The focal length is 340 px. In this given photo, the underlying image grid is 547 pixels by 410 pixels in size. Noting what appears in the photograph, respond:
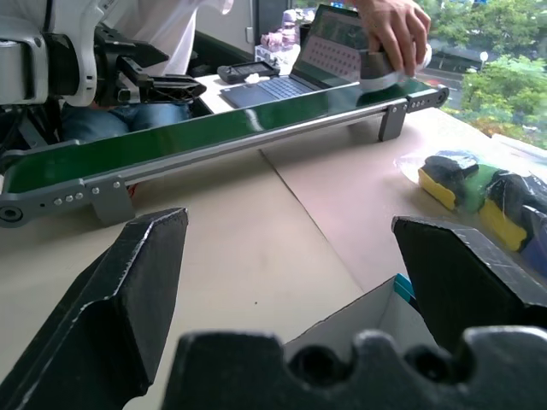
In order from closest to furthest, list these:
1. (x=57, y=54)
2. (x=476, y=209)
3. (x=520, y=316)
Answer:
(x=520, y=316), (x=57, y=54), (x=476, y=209)

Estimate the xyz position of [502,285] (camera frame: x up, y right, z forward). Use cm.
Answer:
(-1.5, 4.3, 6.1)

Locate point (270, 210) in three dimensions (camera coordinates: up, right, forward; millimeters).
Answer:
(-10, 1, 431)

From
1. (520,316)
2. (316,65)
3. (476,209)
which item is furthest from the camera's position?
(316,65)

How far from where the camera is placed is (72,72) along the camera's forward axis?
303mm

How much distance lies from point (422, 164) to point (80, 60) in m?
0.42

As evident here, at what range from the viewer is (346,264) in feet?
1.20

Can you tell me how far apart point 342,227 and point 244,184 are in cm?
14.7

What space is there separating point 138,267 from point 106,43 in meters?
0.33

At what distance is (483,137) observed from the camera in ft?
2.00

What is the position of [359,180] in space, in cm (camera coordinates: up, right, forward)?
(3.2, 13.0, 48.7)

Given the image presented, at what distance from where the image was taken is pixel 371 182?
1.591ft

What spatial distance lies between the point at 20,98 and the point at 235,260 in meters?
0.24

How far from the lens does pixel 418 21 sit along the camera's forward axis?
0.45m

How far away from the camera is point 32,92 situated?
0.953ft

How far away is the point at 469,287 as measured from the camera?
6.9 cm

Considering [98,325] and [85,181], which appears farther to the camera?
[85,181]

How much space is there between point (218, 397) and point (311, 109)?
0.47m

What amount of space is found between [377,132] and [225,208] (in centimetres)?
31.7

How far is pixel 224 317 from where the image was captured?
307mm

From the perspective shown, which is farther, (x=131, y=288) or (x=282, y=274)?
(x=282, y=274)

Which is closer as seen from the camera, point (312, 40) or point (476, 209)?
point (476, 209)

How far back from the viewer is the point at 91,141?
40.6 cm
